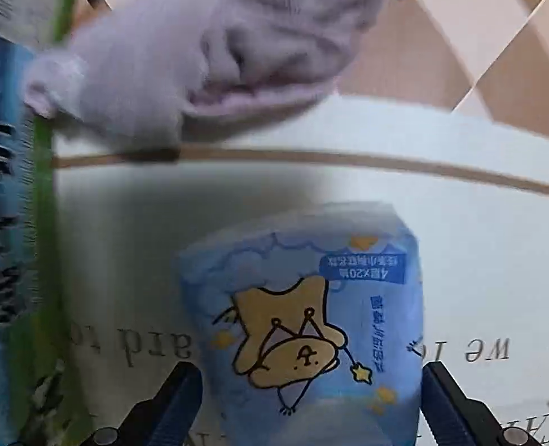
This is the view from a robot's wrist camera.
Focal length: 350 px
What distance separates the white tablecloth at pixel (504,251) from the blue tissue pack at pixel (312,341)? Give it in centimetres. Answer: 8.1 cm
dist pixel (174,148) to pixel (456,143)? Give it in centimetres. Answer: 9.6 cm
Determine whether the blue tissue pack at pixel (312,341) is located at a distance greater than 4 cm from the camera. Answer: Yep
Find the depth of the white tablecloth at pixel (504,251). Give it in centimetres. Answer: 10.9 cm
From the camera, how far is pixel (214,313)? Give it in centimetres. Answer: 9.6 cm
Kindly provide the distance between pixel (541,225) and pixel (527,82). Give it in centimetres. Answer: 5.7 cm
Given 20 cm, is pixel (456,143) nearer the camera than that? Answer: Yep
